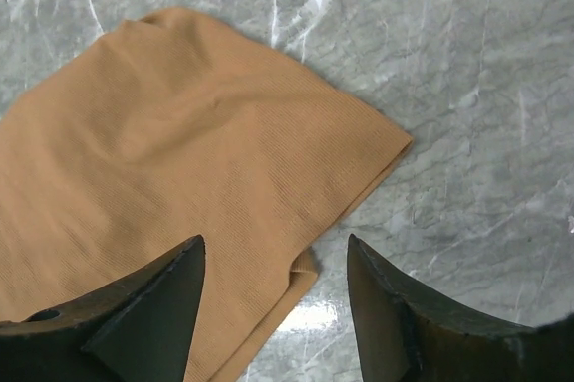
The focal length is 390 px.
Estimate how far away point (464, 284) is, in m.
0.22
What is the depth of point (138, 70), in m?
0.24
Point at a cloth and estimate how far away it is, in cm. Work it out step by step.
Position in the image: (181, 130)
Opposite edges: (10, 108), (294, 305)
Span in pixels = sqrt((294 - 10)^2 + (305 - 108)^2) = 346 px
Actual span ≈ 22.7 cm
Distance = focal length * actual span / span in pixels = 390 * 22.7 / 346 = 25.6 cm
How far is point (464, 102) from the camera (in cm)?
21.2
